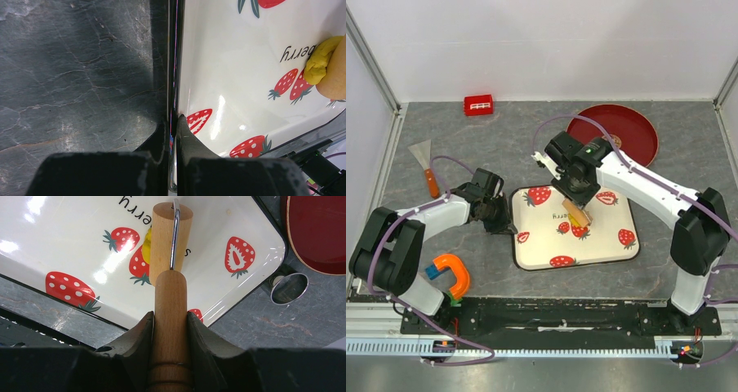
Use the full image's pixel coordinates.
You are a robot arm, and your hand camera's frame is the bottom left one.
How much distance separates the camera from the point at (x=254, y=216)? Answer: Approx. 226mm.
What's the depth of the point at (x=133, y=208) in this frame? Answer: Approx. 199mm.
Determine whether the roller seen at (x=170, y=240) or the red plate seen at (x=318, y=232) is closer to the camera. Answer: The roller.
